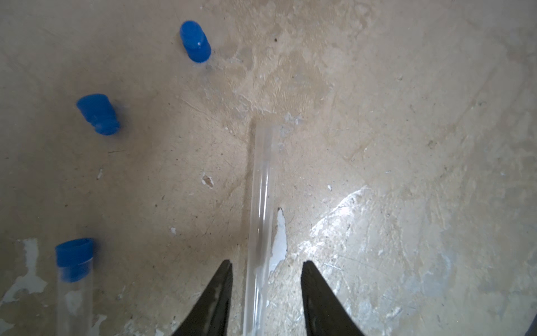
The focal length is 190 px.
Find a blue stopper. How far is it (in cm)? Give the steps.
Location: (191, 33)
Edge pixels: (184, 46), (205, 36)
Apparent size = sqrt((205 - 184)^2 + (46 - 36)^2) = 23 px
Real size ≈ 1.4 cm
Distance from the camera = focal length * real size / apparent size = 190 * 1.4 / 23 = 11.6 cm
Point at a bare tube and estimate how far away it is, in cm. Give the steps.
Location: (261, 209)
Edge pixels: (249, 229), (271, 230)
Apparent size = sqrt((271 - 249)^2 + (230 - 229)^2) = 22 px
Real size ≈ 1.5 cm
Distance from the camera = focal length * real size / apparent size = 190 * 1.5 / 22 = 13.0 cm
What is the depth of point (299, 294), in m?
0.130
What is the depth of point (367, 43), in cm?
13.7
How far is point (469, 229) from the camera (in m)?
0.138
